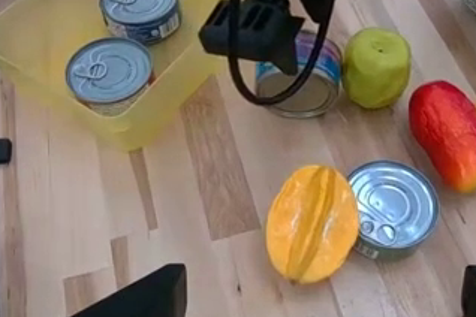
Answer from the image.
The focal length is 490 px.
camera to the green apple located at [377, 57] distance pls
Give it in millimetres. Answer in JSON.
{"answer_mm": 458}
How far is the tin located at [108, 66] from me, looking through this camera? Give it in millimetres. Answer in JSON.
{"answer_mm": 488}
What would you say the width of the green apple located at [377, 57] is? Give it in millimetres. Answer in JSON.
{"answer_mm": 61}
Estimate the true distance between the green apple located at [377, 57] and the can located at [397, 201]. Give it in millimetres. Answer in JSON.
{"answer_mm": 141}
